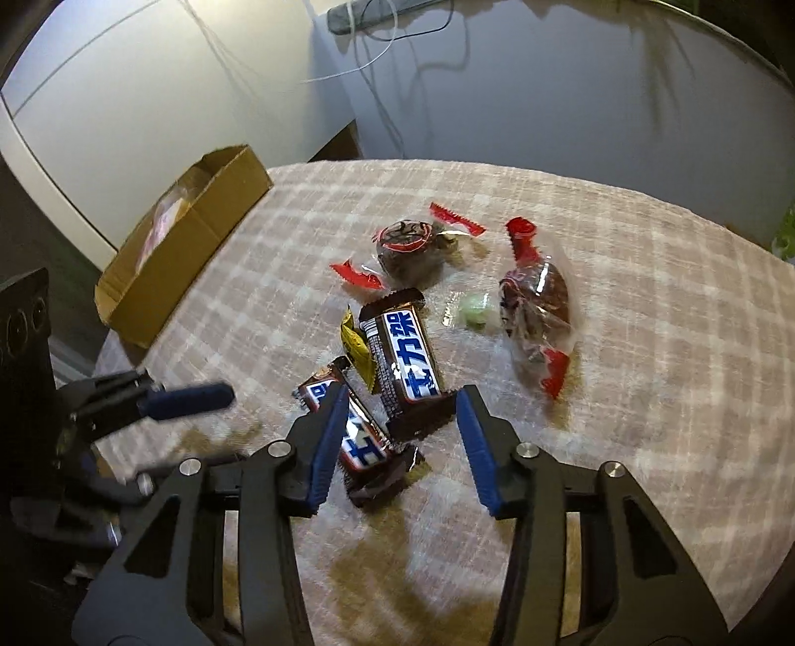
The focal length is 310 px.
(1) width of the blue-and-white label at [412, 357]? Reply in plain English.
Solution: Best guess: 0.017m.
(2) Which is closer to the camera if you compare the cardboard box at [164, 272] and the yellow packet at [357, 351]? Reply in plain English.
Solution: The yellow packet is closer to the camera.
(3) How far does the camera sit from the blue-and-white label at [412, 357]? Reply in plain English.
Solution: Around 0.149m.
